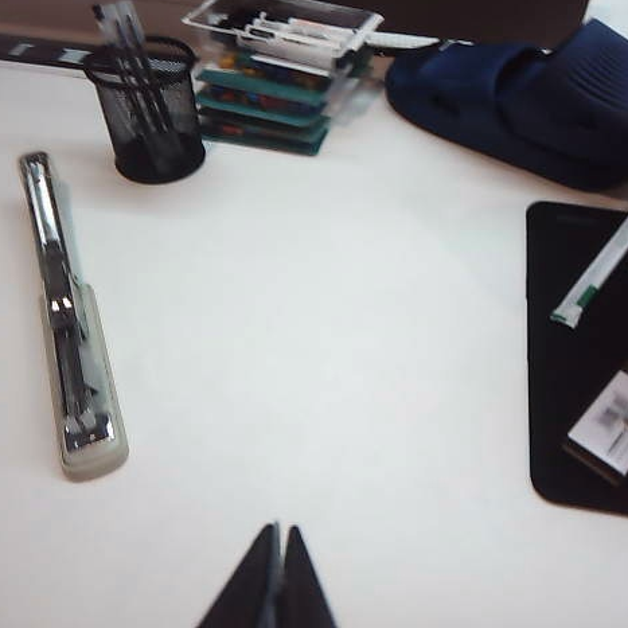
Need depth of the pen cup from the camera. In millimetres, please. 508 mm
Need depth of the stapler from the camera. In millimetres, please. 402 mm
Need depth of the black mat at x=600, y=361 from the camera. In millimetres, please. 428 mm
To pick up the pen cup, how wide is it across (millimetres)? 77 mm
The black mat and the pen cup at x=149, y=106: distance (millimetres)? 403 mm
